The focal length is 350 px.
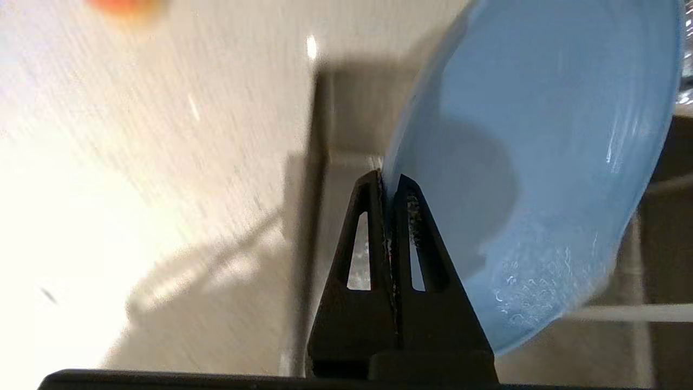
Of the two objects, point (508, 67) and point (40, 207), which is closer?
point (508, 67)

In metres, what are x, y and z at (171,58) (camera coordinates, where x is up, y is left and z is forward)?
(0.108, 0.132, 0.266)

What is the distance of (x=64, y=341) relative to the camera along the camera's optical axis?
22.5 cm

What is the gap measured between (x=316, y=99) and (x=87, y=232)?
18.7 centimetres

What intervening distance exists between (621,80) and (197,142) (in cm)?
25.6

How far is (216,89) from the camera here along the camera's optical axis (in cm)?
26.6

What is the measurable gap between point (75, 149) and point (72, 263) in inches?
3.13

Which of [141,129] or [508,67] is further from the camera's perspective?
[141,129]

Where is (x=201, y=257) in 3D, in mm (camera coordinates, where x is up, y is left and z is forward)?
(-40, 101, 245)

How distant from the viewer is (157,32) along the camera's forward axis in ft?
0.88

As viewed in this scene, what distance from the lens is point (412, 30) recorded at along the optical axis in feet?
0.96

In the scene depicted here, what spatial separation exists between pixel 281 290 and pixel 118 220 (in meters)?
0.12

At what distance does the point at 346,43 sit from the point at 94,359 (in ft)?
0.94

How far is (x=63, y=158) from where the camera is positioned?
244 millimetres

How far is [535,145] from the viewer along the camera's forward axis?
6.43 inches

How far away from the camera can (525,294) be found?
0.590 ft

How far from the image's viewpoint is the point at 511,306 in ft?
0.58

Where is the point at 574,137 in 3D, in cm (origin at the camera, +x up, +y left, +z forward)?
(3.1, -11.1, 16.9)

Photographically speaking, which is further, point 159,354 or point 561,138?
point 159,354

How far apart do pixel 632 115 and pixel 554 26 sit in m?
0.07

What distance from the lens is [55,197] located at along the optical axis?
9.41 inches
